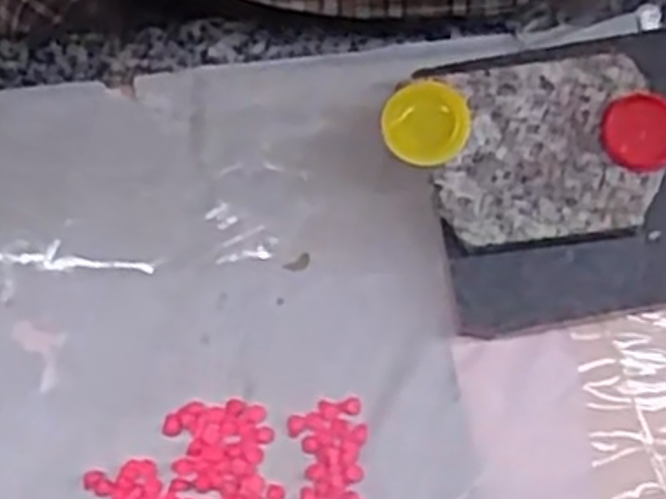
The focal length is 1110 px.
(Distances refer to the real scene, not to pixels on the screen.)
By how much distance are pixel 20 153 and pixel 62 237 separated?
36 mm

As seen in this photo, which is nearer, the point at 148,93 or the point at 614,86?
the point at 614,86

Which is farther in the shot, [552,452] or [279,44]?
[279,44]

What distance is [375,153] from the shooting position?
1.345 feet

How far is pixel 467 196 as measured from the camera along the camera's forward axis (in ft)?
1.214

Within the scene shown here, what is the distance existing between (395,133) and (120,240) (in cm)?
11.0

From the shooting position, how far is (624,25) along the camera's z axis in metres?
0.421

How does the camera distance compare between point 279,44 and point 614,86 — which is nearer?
point 614,86

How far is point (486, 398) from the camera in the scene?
39.0 cm

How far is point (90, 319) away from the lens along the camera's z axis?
40.1cm

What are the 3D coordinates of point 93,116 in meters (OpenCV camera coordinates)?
(-0.088, -0.049, 0.413)

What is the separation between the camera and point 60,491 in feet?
1.281

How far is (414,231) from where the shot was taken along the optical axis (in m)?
0.404

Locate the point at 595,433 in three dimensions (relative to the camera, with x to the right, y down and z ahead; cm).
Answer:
(9.3, 6.5, 39.1)

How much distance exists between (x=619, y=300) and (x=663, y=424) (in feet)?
0.162

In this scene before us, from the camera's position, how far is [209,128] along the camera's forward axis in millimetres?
414

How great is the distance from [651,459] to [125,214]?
208 mm

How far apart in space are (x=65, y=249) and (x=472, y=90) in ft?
0.512

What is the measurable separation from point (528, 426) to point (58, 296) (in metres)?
0.173

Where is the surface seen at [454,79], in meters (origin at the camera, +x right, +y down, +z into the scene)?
(0.042, -0.058, 0.377)

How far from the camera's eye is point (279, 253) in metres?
0.404
